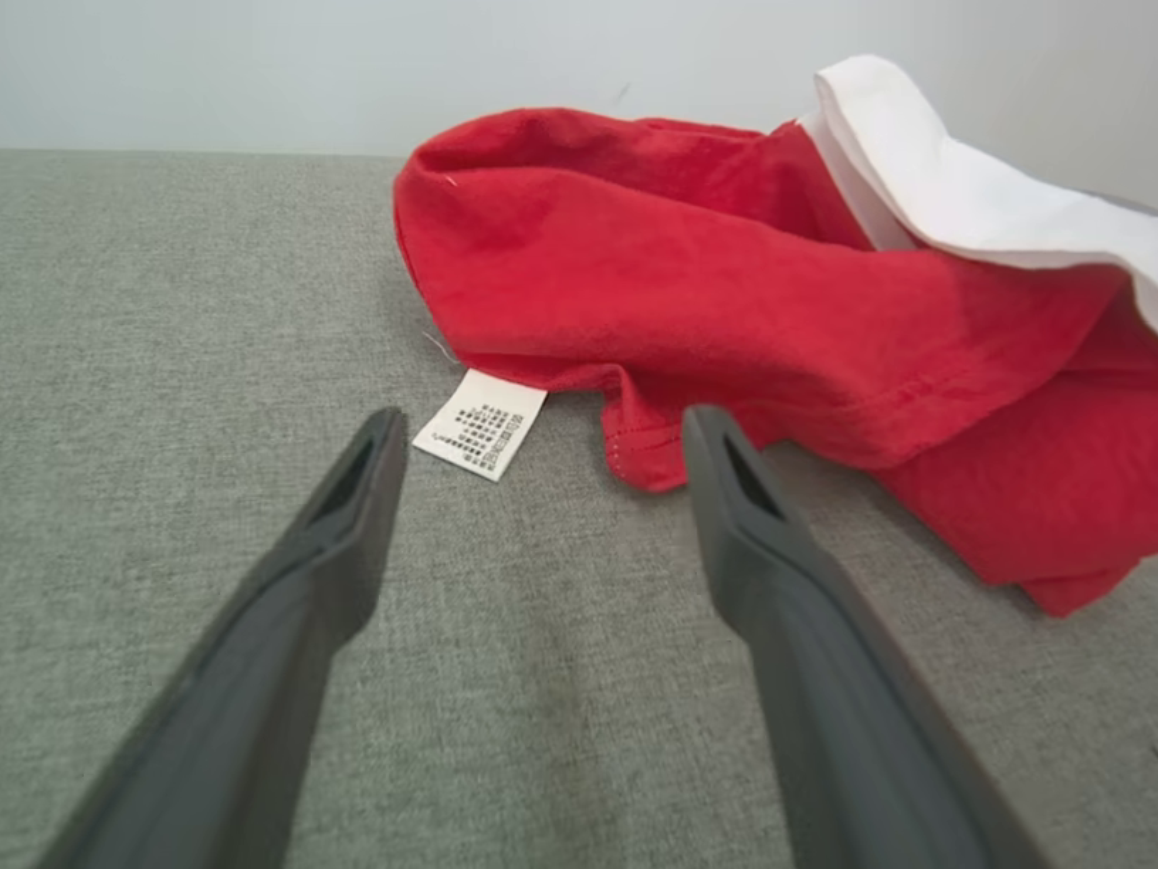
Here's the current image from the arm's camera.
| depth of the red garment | 0.19 metres |
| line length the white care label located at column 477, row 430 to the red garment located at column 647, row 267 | 0.06 metres |
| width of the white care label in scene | 0.02 metres |
